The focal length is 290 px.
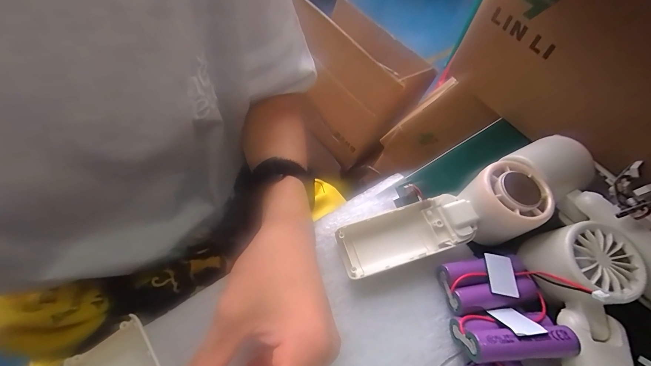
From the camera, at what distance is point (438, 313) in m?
0.22

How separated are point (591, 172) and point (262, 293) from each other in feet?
0.91

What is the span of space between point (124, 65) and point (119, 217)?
14.9cm

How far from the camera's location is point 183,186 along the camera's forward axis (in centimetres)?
29.8

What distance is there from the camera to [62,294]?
0.29 metres

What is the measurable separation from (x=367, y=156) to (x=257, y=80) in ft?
1.78

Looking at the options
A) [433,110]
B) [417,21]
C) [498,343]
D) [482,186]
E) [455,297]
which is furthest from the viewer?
[417,21]

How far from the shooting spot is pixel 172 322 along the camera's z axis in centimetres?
20.8

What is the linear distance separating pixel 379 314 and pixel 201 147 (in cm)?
21.7

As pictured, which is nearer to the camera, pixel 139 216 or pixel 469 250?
pixel 469 250

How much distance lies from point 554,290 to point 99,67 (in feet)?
1.14

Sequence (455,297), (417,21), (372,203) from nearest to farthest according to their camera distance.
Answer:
(455,297), (372,203), (417,21)

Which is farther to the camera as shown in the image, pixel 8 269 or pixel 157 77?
pixel 8 269

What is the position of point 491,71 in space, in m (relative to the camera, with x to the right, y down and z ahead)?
(0.182, -0.122, 0.321)

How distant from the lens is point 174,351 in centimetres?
19.9

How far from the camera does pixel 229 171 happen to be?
33.3cm

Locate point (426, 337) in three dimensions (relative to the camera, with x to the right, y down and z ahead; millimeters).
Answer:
(72, 110, 209)

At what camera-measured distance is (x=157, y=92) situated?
21.3cm

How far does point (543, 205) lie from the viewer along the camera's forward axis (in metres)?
0.22

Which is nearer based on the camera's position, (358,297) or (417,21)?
(358,297)

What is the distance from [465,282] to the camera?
8.41 inches

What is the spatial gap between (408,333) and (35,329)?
32.5 centimetres

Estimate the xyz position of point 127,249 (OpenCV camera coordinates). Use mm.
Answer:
(-195, 66, 288)
